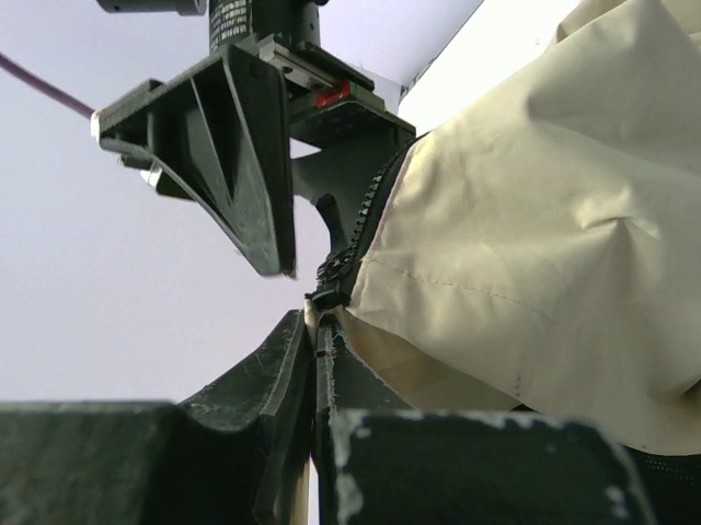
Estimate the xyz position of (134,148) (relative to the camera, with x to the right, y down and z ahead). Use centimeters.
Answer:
(-10.1, -5.4, 21.8)

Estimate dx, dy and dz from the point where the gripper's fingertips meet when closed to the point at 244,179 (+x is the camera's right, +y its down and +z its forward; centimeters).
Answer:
(-2.8, -5.0, 2.8)

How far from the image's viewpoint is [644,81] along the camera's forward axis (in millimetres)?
168

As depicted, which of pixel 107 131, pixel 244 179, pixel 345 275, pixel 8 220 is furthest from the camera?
pixel 8 220

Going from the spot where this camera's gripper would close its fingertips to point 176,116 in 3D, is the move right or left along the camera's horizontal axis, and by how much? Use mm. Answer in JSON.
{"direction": "left", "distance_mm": 62}

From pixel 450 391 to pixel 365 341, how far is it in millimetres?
39

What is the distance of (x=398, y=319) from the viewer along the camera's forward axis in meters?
0.143

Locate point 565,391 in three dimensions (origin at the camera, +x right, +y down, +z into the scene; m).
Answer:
(0.078, 0.047, 0.173)

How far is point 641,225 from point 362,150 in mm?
135

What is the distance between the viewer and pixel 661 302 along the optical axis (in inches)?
7.39

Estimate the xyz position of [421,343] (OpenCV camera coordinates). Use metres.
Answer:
(0.021, 0.025, 0.144)

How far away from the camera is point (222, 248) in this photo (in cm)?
75.6

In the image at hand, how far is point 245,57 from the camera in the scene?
0.558 ft

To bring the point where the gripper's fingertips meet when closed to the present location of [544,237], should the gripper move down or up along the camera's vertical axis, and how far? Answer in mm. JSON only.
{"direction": "up", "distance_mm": 27}

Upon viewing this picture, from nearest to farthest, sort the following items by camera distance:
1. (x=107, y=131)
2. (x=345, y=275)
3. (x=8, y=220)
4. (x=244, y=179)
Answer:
(x=345, y=275)
(x=244, y=179)
(x=107, y=131)
(x=8, y=220)

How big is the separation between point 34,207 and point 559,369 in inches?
28.98

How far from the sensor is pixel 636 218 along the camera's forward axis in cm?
16.4

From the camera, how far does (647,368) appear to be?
0.200m

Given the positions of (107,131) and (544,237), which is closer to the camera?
(544,237)

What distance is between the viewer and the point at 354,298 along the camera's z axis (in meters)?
0.141

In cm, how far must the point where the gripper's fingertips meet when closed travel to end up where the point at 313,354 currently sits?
3.0

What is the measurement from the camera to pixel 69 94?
723 millimetres

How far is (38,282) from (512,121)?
693 mm

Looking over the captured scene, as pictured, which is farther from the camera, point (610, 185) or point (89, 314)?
point (89, 314)

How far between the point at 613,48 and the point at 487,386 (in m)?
0.123

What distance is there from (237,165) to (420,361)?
0.326 ft
